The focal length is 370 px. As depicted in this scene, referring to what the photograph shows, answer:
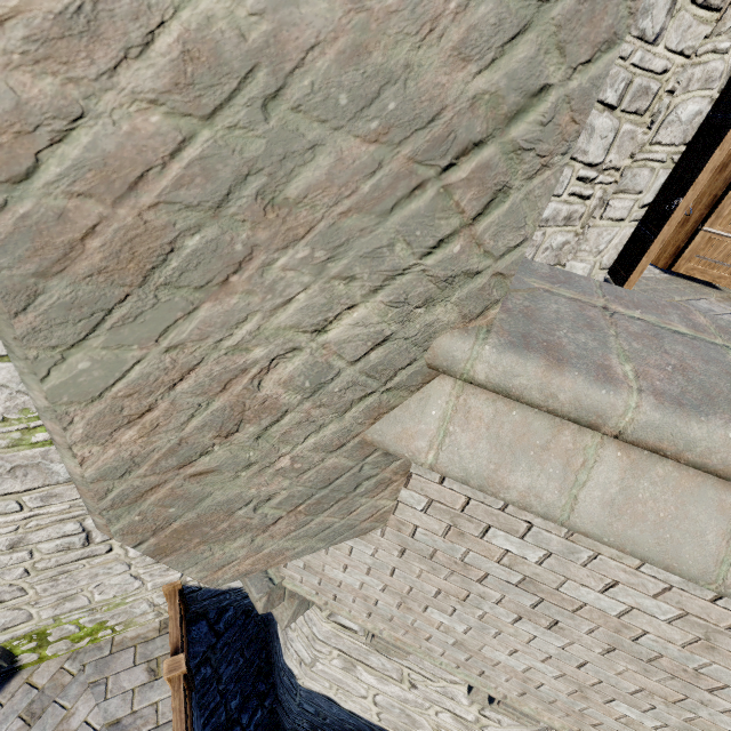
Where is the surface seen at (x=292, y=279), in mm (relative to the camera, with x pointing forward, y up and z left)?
(799, 188, 159)

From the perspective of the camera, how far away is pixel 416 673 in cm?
416

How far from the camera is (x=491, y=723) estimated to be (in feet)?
13.6

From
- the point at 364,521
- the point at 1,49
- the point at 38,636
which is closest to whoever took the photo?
the point at 1,49

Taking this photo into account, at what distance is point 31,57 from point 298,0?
14.1 inches

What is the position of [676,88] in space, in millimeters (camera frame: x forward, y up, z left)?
(3396, 2574, -2892)

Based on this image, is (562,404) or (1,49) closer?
(1,49)

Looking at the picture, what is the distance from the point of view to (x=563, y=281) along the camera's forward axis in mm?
1636

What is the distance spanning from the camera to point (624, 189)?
3828 mm

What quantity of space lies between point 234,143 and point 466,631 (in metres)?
2.68

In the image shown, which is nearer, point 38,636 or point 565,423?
point 565,423

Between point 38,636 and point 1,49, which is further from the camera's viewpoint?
point 38,636

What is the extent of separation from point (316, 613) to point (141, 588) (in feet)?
9.12

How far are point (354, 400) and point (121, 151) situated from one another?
31.9 inches

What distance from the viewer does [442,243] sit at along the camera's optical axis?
903mm

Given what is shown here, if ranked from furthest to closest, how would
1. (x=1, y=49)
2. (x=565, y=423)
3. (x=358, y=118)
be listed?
(x=565, y=423)
(x=358, y=118)
(x=1, y=49)

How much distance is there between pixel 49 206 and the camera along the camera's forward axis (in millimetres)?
558

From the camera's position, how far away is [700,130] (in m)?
3.91

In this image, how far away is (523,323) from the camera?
124 centimetres

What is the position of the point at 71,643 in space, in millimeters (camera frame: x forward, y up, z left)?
(5430, -4132, 4369)

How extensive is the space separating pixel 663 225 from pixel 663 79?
1362 mm

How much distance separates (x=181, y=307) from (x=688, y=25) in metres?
4.79

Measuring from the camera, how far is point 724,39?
315cm
